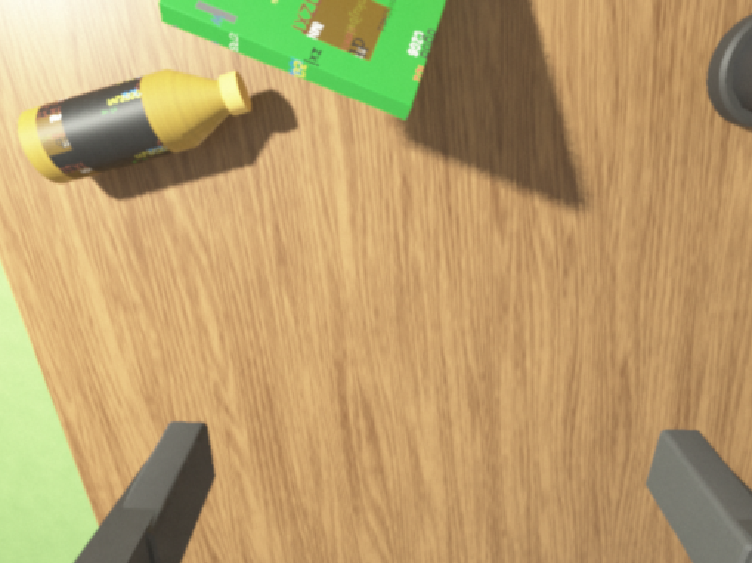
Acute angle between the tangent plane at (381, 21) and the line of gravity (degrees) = 48
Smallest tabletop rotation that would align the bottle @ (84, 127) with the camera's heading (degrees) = 74
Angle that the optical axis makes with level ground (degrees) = 71
